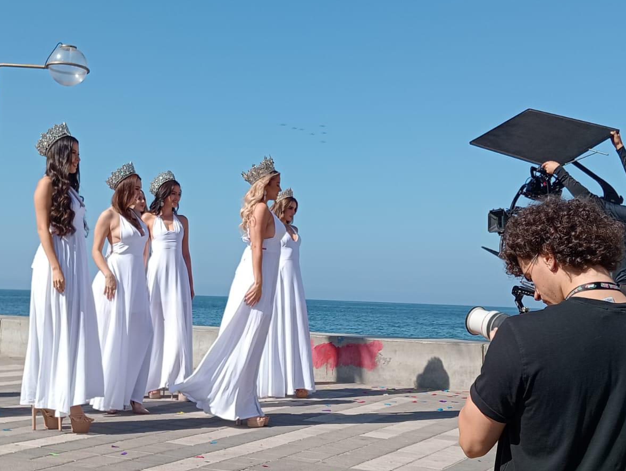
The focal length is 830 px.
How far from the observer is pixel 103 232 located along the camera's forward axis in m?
7.63

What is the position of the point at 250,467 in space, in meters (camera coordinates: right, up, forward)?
(-0.38, -1.41, 5.05)

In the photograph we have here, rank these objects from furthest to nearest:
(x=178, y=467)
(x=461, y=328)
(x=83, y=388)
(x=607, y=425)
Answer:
(x=461, y=328) > (x=83, y=388) > (x=178, y=467) > (x=607, y=425)

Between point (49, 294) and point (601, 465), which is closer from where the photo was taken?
point (601, 465)

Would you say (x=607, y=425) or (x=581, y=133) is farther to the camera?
(x=581, y=133)

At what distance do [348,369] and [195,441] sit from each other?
5166 millimetres

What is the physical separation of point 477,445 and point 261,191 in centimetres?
498

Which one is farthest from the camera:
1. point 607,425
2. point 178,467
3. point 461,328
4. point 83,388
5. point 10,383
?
point 461,328

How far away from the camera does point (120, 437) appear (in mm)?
6044

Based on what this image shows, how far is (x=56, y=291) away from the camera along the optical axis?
629 cm

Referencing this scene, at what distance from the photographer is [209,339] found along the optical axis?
11.5 metres

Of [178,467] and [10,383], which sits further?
[10,383]

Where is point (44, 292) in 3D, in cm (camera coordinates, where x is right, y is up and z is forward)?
(-206, -44, 627)

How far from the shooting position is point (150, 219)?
884cm

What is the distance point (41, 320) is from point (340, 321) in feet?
212

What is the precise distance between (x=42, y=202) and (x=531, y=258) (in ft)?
15.6

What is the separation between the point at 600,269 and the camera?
226 centimetres

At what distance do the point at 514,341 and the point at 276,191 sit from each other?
510 centimetres

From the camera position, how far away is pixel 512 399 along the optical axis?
2.09m

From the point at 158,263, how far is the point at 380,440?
3416 mm

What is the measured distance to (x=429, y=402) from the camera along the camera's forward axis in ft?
29.5

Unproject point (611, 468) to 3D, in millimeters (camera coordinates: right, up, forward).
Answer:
(748, -584, 2115)

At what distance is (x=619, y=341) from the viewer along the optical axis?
2.09 meters
